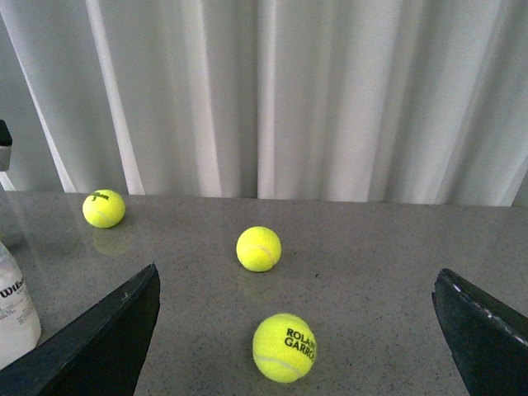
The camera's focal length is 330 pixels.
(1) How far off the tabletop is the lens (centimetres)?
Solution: Roughly 34.7 centimeters
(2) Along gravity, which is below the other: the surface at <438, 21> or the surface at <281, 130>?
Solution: The surface at <281, 130>
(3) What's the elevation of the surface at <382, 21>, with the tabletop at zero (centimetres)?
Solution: Roughly 33.9 centimeters
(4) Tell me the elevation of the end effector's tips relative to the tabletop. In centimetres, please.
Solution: Roughly 27.7 centimeters
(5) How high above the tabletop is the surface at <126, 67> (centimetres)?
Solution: Roughly 26.4 centimeters
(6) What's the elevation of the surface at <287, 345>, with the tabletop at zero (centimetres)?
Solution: Roughly 5.7 centimeters
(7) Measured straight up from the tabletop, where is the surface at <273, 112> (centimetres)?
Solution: Roughly 19.1 centimeters
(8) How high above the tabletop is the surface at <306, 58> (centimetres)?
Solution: Roughly 28.0 centimeters
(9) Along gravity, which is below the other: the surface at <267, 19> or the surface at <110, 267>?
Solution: The surface at <110, 267>
